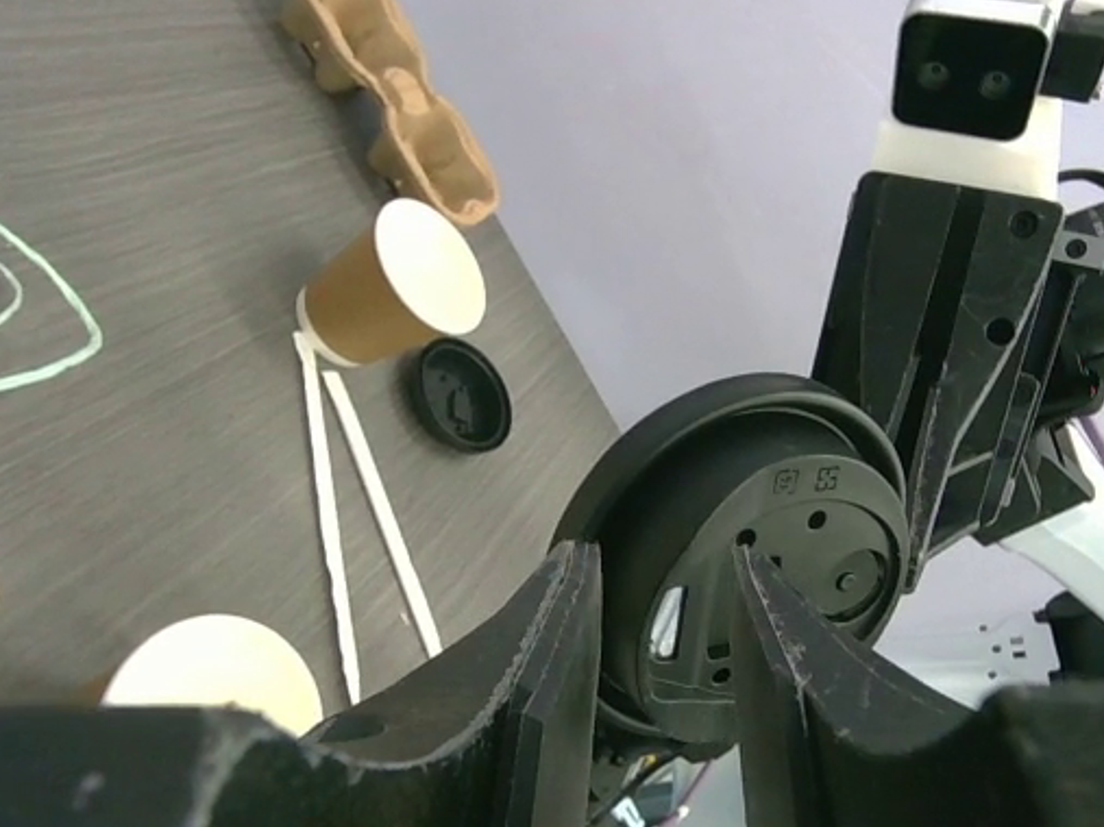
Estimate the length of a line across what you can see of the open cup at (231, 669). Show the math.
True size ≈ 7.3 cm
Opposite edges: (131, 655), (314, 682)
Apparent size = √((314 - 131)² + (682 - 655)²) = 185 px
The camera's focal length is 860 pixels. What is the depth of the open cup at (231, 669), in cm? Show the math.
Depth = focal length · true size / apparent size = 860 · 7.3 / 185 = 33.9 cm
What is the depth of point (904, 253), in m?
0.248
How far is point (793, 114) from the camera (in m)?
0.723
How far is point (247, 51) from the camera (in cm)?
57.6
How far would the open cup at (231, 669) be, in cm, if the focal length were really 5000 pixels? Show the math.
Depth = focal length · true size / apparent size = 5000 · 7.3 / 185 = 197.3 cm
